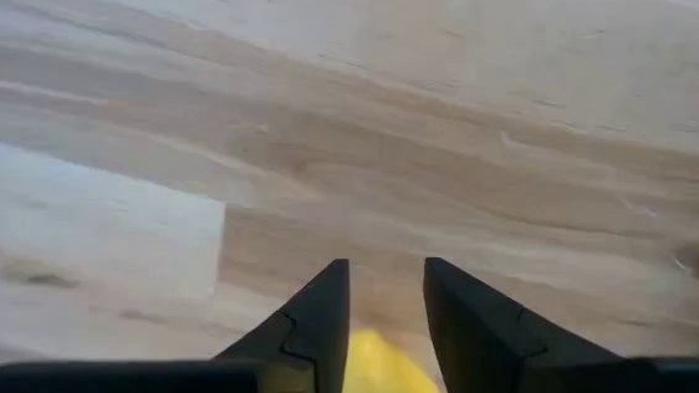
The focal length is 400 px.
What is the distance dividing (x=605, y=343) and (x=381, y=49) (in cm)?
12.7

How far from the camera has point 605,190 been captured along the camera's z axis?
0.122m

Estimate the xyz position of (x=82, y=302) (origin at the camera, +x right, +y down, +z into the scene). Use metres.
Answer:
(-0.105, 0.042, 0.158)

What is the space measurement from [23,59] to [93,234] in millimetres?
61

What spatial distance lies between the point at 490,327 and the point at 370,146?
0.071 meters

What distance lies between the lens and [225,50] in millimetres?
119

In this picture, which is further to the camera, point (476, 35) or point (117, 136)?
point (117, 136)

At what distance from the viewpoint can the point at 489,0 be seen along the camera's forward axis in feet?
0.353

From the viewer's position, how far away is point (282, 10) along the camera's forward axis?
0.374ft

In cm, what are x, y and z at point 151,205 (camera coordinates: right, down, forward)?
(-6.9, 0.3, 14.0)

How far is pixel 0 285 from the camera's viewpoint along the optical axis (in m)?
0.159

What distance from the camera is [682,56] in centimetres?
10.7

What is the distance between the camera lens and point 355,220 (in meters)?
0.134

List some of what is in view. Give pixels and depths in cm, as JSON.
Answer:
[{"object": "yellow lemon", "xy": [378, 379], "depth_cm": 15.2}]

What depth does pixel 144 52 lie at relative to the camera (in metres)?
0.122

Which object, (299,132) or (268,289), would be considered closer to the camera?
(299,132)

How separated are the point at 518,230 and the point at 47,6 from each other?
0.522 ft

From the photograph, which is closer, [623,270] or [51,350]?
[623,270]
